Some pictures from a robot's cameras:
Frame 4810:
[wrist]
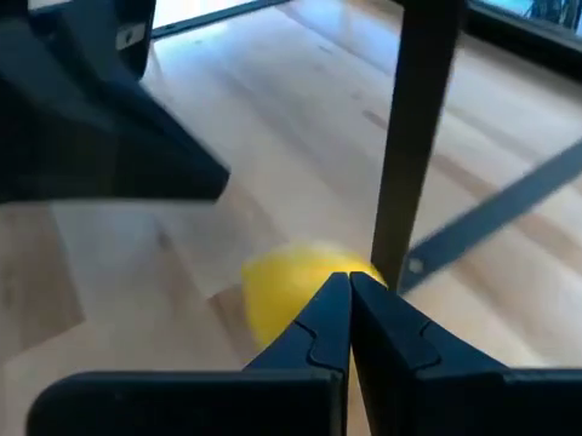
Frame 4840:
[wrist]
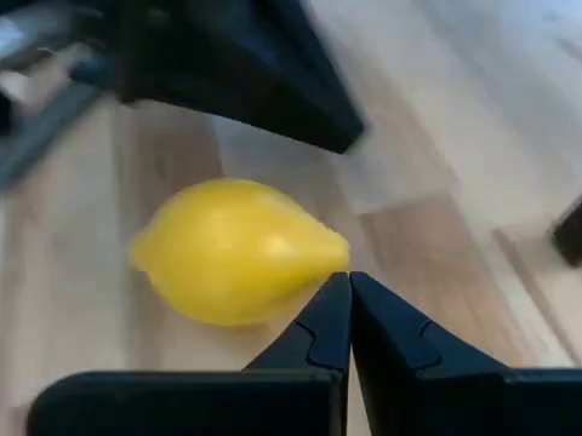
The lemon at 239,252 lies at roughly 10.7 cm from the camera.
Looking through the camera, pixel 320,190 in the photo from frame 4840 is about 16.1 cm away.
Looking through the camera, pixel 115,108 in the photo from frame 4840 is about 19.9 cm away.
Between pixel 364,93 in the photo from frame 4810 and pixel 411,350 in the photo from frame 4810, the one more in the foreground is pixel 411,350 in the photo from frame 4810.
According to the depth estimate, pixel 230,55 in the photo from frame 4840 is 12.0 cm from the camera.
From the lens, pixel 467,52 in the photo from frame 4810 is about 29.3 cm away.
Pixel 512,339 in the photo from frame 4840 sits 12.1 cm from the camera.
